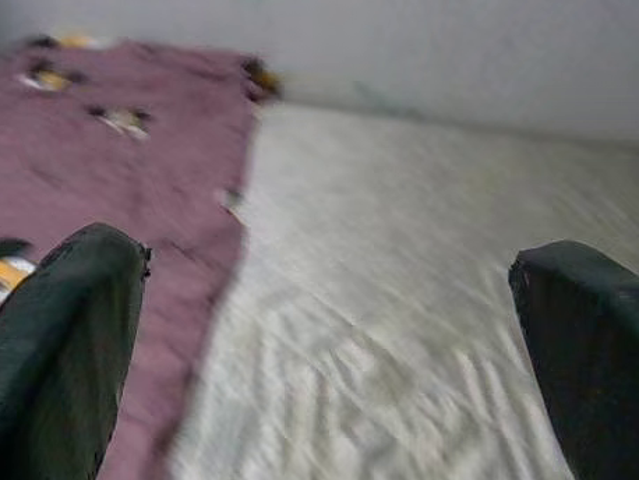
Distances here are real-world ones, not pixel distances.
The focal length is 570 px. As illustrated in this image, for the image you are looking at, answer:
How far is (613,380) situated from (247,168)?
3.179 feet

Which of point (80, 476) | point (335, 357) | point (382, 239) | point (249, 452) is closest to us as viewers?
point (80, 476)

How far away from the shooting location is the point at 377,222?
929 mm

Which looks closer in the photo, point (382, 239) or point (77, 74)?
point (382, 239)

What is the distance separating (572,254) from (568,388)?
0.021m

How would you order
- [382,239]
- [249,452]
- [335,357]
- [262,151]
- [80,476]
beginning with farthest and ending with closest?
[262,151] > [382,239] > [335,357] > [249,452] > [80,476]

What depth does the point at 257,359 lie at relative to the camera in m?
0.636

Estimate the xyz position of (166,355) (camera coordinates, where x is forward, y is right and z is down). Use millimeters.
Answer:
(579, -158, 119)

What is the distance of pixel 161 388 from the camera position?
0.537 m

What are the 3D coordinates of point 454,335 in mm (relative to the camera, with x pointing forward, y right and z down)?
(724, 168, 120)

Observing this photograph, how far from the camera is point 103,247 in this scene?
0.083 metres

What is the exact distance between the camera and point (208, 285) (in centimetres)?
70.2

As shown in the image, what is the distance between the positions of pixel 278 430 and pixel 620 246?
721mm

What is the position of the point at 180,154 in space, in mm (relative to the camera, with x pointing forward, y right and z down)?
(969, -241, -148)

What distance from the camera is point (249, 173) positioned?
999 mm

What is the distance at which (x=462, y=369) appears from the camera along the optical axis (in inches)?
26.68

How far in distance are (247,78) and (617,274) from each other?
124.0 cm

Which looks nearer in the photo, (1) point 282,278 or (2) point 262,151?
(1) point 282,278

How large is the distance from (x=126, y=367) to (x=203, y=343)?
55.5cm

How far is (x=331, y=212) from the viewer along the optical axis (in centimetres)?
93.3

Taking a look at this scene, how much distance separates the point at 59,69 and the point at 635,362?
126.7 centimetres

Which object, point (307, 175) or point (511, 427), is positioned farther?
point (307, 175)

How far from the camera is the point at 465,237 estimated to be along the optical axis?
3.053 ft
